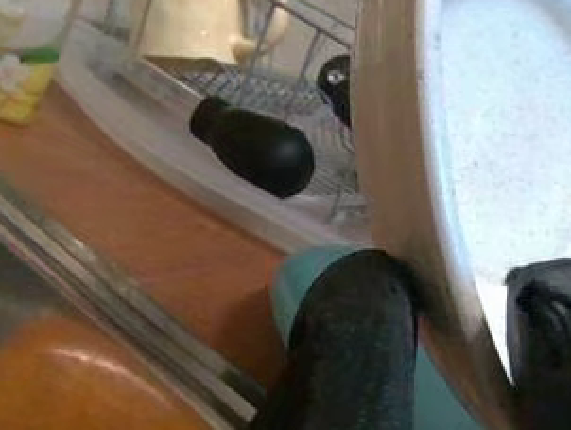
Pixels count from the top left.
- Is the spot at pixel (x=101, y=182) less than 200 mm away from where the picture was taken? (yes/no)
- no
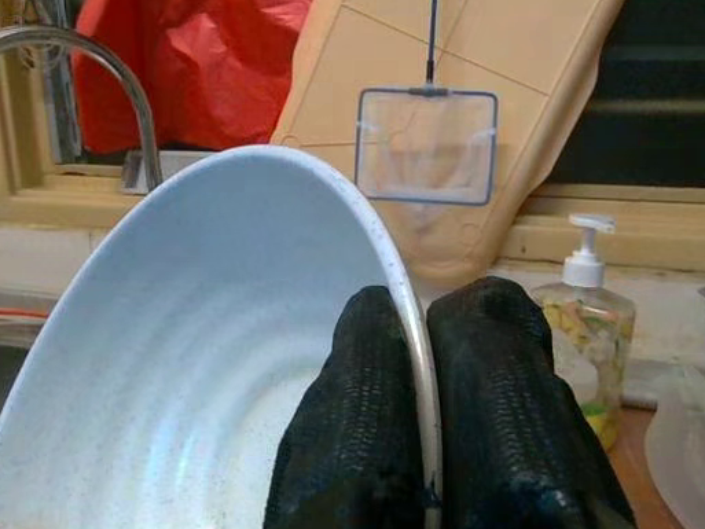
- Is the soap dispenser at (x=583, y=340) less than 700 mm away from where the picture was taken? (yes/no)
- yes
